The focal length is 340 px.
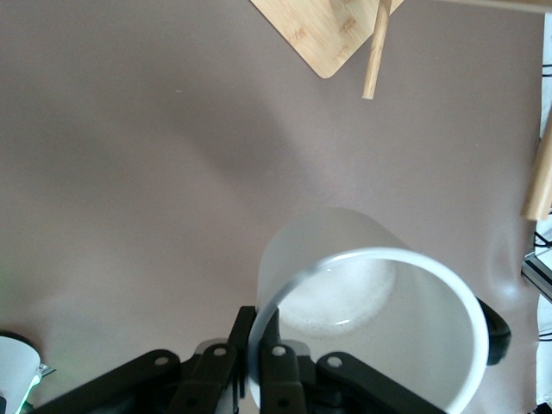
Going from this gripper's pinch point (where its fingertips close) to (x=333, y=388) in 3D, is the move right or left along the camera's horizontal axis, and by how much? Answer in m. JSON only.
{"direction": "right", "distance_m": 0.028}

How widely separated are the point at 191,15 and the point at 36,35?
0.518 feet

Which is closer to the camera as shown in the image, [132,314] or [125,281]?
[125,281]

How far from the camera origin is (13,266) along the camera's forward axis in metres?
0.491

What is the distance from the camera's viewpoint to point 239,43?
0.385 meters

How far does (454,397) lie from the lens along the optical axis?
5.75 inches

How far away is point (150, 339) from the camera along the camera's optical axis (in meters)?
0.655

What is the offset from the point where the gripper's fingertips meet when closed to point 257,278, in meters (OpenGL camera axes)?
(-0.029, -0.062, -0.454)

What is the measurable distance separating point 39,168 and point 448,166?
606 millimetres

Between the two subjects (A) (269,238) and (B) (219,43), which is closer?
(B) (219,43)

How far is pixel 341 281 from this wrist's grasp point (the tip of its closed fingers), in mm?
74

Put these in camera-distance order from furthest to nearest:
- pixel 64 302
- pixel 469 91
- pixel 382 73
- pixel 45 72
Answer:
pixel 64 302
pixel 469 91
pixel 382 73
pixel 45 72

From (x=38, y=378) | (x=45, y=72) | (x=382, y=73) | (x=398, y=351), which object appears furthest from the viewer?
(x=38, y=378)

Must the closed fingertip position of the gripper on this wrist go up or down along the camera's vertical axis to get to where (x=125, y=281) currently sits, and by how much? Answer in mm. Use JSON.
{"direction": "down", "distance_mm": 56}

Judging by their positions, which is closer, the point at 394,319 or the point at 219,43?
the point at 394,319

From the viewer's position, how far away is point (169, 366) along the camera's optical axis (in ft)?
0.354

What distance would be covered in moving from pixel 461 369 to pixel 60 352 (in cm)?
71.0

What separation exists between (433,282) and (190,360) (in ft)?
0.380

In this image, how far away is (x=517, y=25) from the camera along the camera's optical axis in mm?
445

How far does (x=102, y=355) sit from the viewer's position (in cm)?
65.3

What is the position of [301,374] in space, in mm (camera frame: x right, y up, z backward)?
(8, -55, -111)

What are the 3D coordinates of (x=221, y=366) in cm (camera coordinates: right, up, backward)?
(-1.9, -5.1, -10.8)

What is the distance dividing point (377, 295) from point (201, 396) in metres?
0.150

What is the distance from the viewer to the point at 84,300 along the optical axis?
56.1 centimetres

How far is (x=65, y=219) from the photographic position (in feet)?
1.529

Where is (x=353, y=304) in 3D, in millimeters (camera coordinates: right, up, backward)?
(49, -62, -218)

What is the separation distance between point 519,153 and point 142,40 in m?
0.613
